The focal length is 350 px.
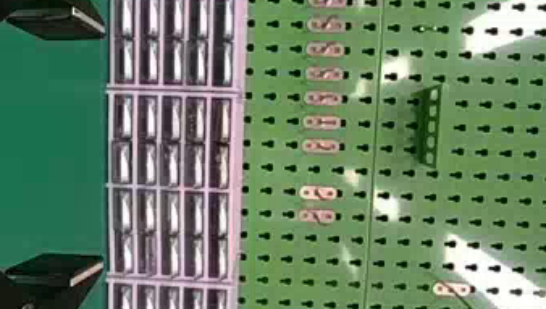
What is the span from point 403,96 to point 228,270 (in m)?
0.489

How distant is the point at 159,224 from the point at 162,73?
257 mm

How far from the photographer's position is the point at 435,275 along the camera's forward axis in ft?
2.494

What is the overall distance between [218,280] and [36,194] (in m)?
0.319

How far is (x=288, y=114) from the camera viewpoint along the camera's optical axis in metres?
0.732

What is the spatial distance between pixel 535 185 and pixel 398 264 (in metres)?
0.328

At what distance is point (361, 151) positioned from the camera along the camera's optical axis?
2.418ft

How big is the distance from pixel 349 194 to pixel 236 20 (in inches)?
16.41

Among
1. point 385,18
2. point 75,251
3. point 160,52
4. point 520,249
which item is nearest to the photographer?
point 75,251

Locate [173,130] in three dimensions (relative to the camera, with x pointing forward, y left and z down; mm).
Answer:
(582, 168, -41)

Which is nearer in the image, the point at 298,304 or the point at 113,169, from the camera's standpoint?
the point at 113,169

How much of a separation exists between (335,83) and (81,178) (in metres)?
0.502

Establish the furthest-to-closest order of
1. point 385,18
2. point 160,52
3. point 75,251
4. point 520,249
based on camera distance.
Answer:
point 520,249 > point 385,18 > point 160,52 > point 75,251

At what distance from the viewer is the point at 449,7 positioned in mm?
716

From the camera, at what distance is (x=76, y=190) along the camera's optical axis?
51.0cm

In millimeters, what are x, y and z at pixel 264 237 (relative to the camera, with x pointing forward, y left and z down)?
(769, 20, 180)

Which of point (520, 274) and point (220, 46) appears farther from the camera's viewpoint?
point (520, 274)

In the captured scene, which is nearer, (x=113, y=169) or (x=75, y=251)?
(x=75, y=251)

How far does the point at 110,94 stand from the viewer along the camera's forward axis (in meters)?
0.584

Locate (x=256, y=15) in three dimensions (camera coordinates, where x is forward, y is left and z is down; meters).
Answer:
(0.716, 0.036, -0.288)

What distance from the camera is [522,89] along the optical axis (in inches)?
28.41

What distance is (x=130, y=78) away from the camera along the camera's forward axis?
0.581 m

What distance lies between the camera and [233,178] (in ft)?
1.992
